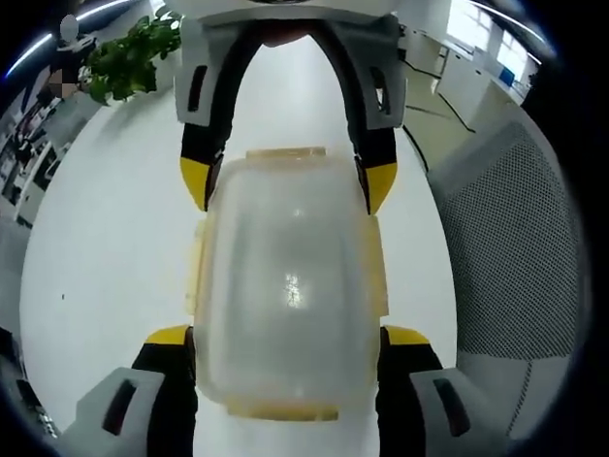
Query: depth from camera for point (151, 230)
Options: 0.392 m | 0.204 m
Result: 0.204 m
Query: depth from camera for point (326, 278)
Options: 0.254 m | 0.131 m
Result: 0.131 m
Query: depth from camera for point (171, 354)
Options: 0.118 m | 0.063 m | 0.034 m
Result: 0.063 m
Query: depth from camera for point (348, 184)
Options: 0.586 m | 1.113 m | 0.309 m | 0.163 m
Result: 0.163 m
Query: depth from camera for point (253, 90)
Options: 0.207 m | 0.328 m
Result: 0.328 m
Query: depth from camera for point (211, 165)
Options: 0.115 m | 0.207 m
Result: 0.115 m
